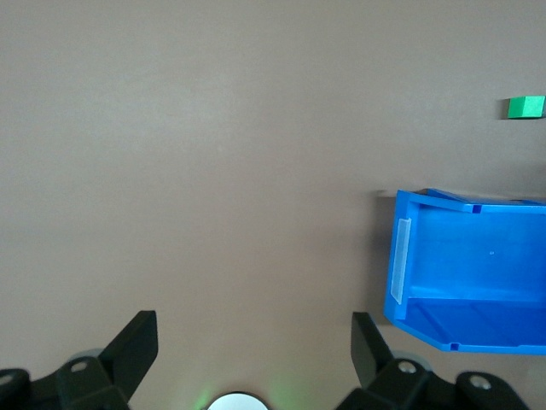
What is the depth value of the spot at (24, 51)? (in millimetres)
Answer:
590 millimetres
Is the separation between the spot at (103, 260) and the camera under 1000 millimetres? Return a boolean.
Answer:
true
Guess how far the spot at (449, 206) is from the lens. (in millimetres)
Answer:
497 millimetres
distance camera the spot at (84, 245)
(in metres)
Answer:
0.658 metres
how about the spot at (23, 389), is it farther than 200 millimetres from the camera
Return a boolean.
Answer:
false
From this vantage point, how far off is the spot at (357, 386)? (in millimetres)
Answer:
700 millimetres
